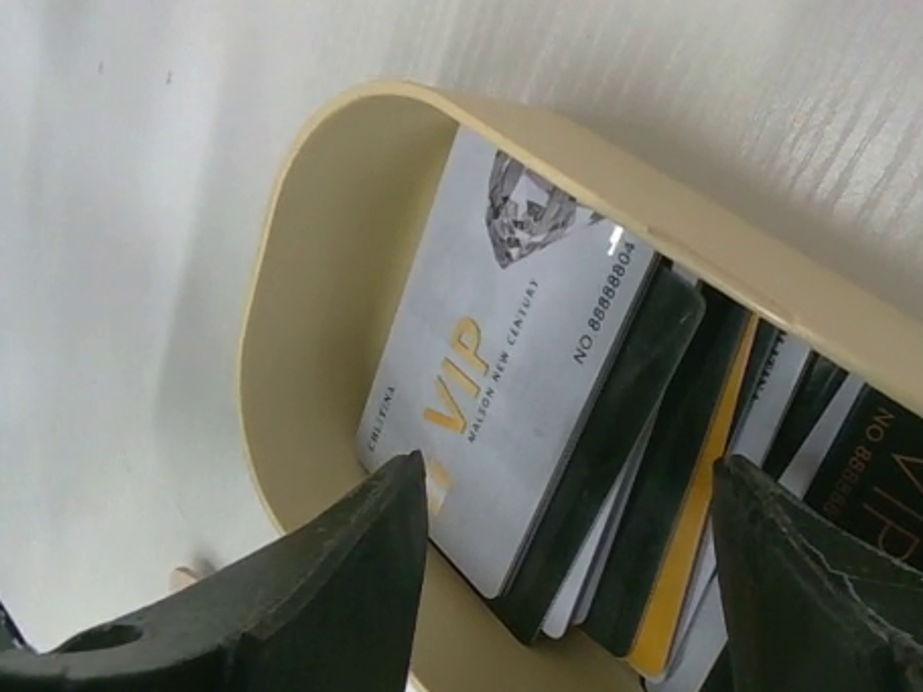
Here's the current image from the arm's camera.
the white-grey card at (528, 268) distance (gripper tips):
4.2 centimetres.
